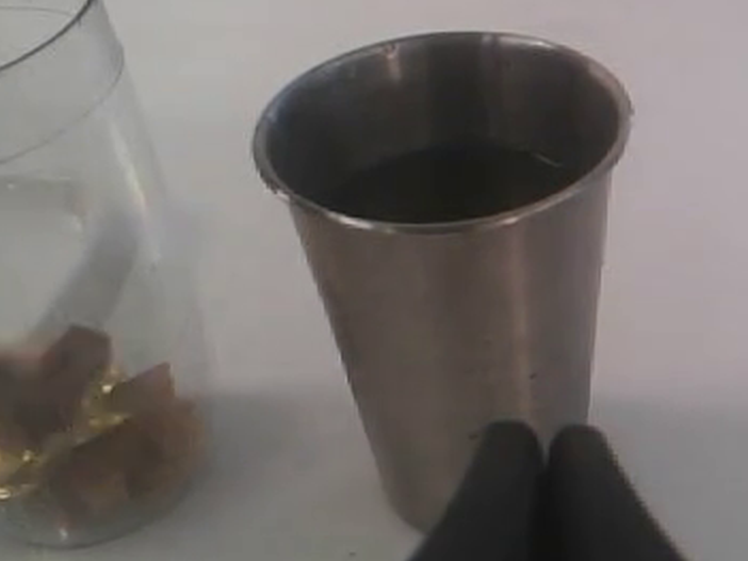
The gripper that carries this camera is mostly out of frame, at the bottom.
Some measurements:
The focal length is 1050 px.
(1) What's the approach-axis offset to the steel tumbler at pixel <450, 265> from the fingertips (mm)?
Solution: 106 millimetres.
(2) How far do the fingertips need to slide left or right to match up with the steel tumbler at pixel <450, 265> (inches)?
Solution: 0.7 inches left.
